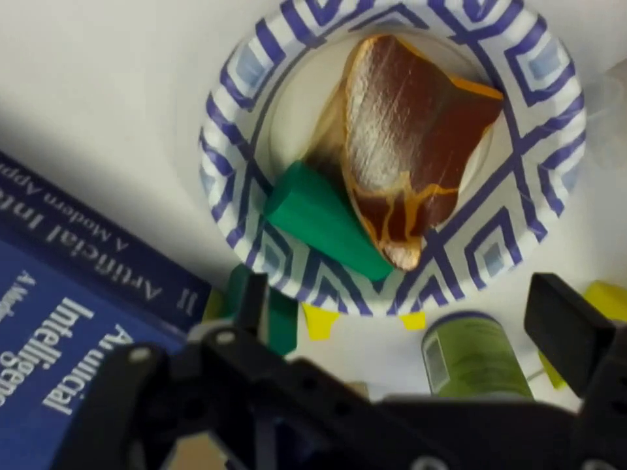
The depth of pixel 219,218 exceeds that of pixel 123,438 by 0.098 meters.
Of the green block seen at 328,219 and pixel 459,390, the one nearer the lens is the green block seen at 328,219.
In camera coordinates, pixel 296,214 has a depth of 0.203 meters.
